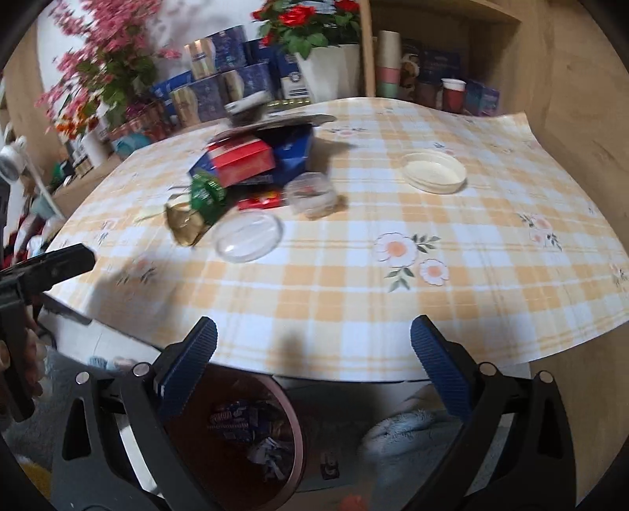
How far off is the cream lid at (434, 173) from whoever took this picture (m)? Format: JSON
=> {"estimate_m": 0.28}
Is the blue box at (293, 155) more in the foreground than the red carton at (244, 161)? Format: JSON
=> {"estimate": false}
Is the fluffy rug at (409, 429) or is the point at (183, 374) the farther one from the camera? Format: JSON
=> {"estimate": "fluffy rug at (409, 429)"}
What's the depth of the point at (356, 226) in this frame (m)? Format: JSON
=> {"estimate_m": 0.22}
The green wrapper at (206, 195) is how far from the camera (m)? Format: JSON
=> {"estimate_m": 0.24}
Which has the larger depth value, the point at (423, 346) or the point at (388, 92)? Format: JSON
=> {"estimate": "point at (388, 92)"}
